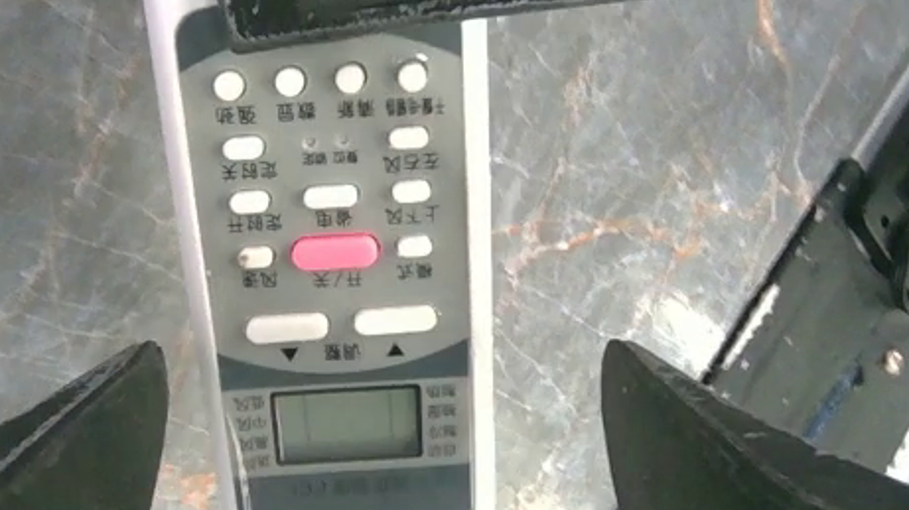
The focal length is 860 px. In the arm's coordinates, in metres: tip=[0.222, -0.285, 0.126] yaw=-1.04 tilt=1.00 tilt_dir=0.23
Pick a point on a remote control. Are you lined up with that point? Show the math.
Remote control: pixel (328, 132)
Where the gripper would land if lowered straight down: (381, 360)
Gap right in the image ≈ -0.014 m
Gap up in the image ≈ 0.037 m
Image right, in the arm's axes = (cos(yaw), sin(yaw)) = (cos(-1.04), sin(-1.04)) = (0.506, -0.862)
Image up, in the arm's axes = (-sin(yaw), cos(yaw)) = (0.862, 0.506)
Move = gap right · image right + gap up · image up = -0.014 · (0.506, -0.862) + 0.037 · (0.862, 0.506) = (0.025, 0.031) m
New position = tip + move = (0.222, -0.285) + (0.025, 0.031) = (0.247, -0.254) m
Length of the move = √(0.025² + 0.031²) = 0.040 m
Lined up (within 0.02 m)? 0.040 ≥ 0.02, so no
